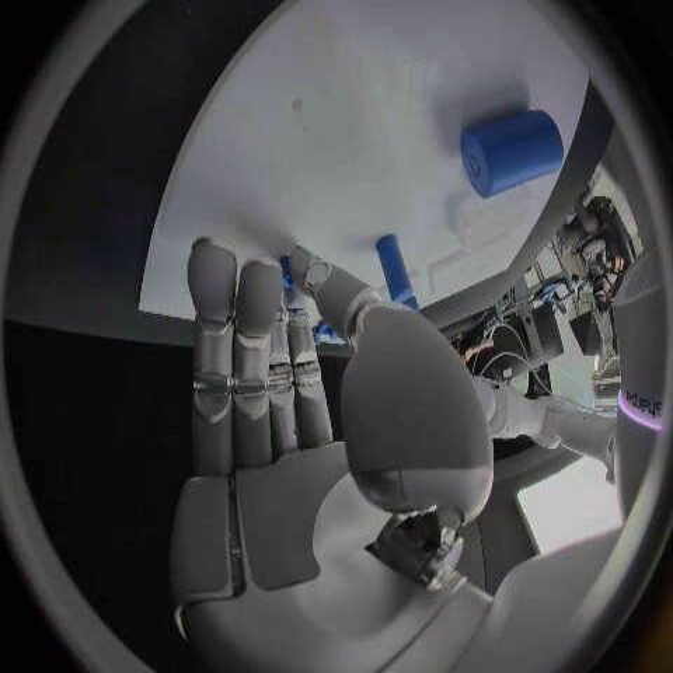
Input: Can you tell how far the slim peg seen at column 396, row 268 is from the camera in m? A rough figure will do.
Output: 0.12
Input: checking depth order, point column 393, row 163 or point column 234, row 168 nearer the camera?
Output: point column 234, row 168
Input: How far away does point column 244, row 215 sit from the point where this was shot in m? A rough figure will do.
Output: 0.09
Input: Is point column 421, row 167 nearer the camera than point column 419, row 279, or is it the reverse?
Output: point column 421, row 167
